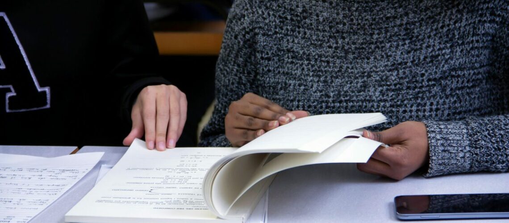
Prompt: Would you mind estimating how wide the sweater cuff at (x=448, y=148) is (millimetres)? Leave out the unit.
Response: 75

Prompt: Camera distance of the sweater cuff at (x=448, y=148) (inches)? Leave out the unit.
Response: 41.1

